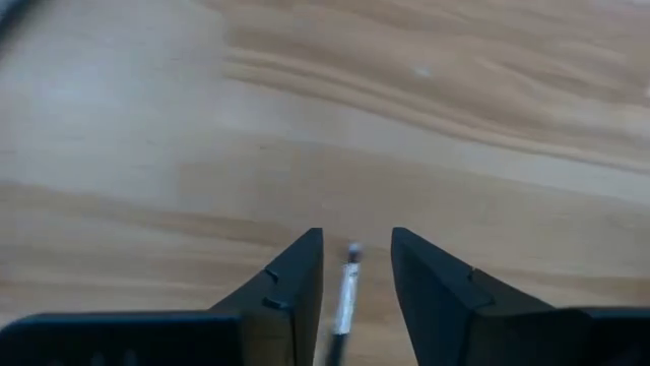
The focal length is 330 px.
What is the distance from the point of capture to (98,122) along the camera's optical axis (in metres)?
0.12

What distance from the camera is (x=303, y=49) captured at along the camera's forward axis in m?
0.12

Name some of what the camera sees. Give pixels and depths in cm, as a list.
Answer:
- brush (345, 299): 14.2 cm

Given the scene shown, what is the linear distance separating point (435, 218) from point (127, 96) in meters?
0.13

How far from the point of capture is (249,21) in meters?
0.12

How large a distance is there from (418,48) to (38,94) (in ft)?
0.46

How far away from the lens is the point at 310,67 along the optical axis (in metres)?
0.12

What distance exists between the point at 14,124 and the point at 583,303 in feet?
0.81

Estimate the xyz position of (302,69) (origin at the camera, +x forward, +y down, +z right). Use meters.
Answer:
(0.123, -0.043, -0.011)

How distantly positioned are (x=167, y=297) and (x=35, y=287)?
0.166 feet

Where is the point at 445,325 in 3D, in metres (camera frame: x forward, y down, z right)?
(0.069, 0.030, 0.024)

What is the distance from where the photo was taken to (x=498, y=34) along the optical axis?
0.416 feet

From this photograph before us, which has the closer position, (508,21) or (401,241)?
(401,241)

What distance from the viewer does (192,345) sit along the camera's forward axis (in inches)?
1.38

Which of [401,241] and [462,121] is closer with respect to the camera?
[401,241]

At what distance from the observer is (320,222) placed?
0.442 feet

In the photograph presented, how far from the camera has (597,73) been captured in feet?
0.44
